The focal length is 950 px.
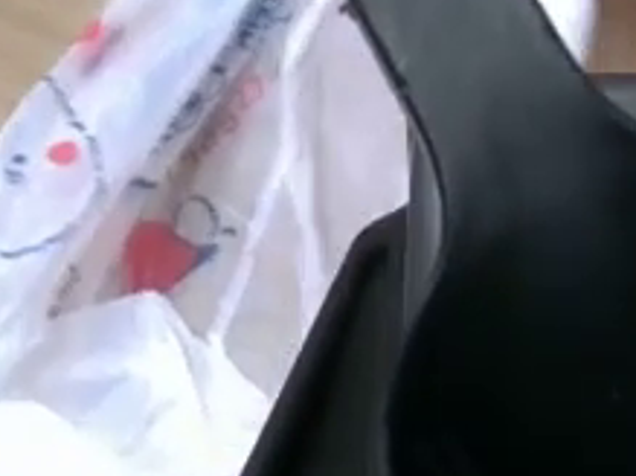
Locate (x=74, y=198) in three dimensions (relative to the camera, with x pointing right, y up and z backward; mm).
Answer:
(-93, 15, -396)

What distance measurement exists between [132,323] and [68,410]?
0.042 metres

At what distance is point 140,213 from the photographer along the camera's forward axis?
426 mm

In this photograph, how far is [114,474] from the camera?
0.986ft

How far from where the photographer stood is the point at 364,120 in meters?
0.399

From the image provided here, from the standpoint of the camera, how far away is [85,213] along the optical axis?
0.397 metres

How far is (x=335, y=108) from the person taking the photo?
41.0cm

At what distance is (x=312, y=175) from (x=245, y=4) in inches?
3.61

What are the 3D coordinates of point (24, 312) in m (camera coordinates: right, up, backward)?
(-0.111, -0.029, -0.392)

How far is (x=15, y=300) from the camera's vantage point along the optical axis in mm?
391

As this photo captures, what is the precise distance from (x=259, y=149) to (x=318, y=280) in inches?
3.06

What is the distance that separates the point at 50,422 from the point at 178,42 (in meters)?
0.181

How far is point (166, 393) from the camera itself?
38.2 cm

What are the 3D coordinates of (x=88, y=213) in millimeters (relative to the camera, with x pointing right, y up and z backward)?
(-88, 9, -398)

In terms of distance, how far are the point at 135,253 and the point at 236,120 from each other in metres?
0.074

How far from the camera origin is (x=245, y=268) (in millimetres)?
407

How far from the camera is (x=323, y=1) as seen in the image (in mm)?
434
